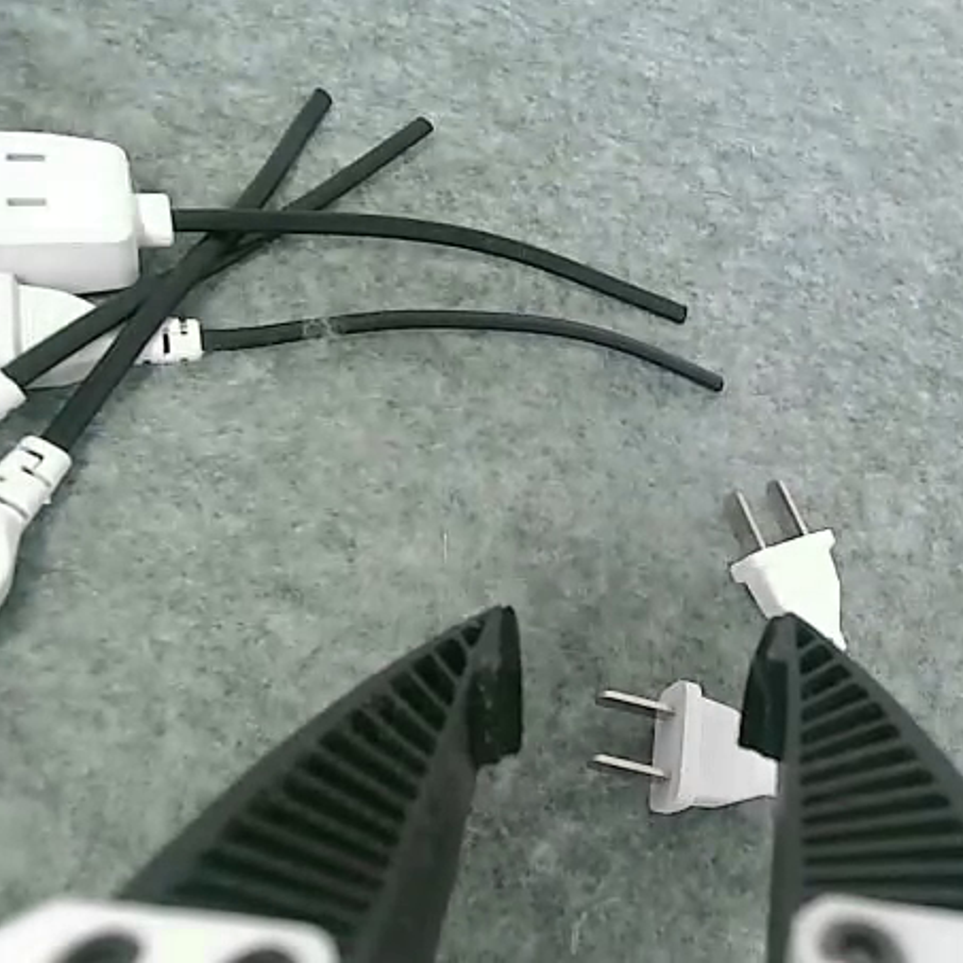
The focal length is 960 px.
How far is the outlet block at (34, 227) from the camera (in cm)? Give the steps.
Actual span ≈ 3.2 cm
Endpoints: (33, 283), (37, 132)
Span in pixels = √((37 − 33)² + (283 − 132)²) = 151 px
Distance from the camera = focal length × actual span / span in pixels = 960 × 3.2 / 151 = 20.3 cm
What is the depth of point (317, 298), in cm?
22.7
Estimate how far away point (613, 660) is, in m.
0.204
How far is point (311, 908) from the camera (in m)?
0.080
